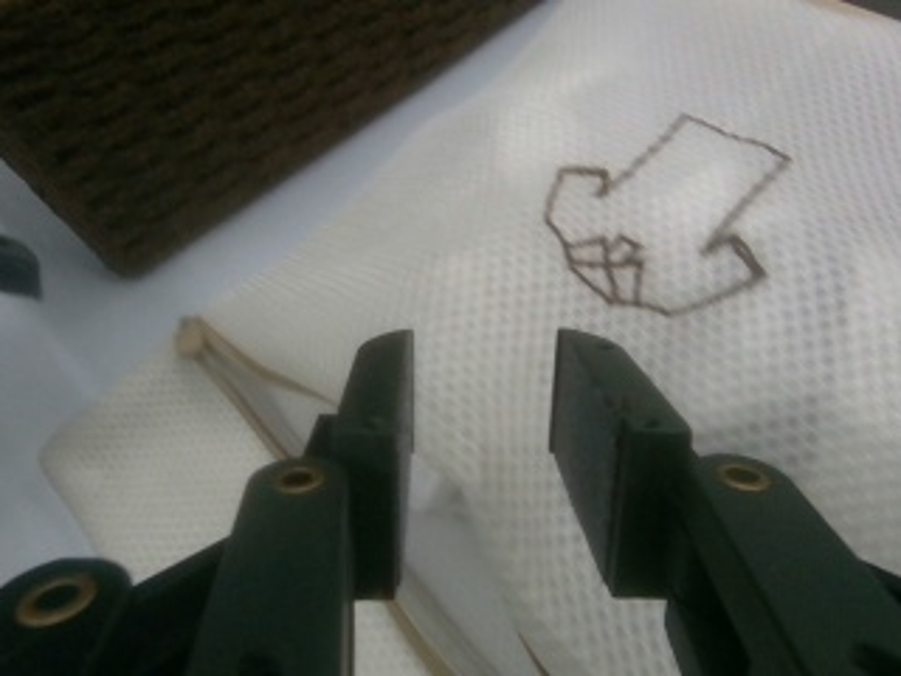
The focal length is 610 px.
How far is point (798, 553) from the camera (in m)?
0.055
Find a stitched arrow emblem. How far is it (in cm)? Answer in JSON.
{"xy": [657, 232], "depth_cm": 16.1}
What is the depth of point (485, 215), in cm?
17.6
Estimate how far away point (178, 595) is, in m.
0.064
